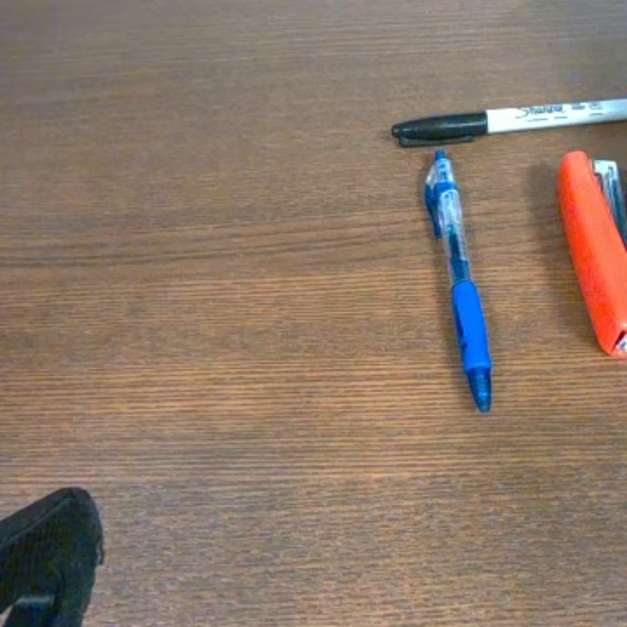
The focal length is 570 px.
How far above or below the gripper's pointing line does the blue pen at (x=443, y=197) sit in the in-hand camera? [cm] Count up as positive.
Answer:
0.3
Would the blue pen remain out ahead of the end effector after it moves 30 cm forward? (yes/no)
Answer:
No
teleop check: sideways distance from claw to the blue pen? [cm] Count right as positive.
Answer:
3.0
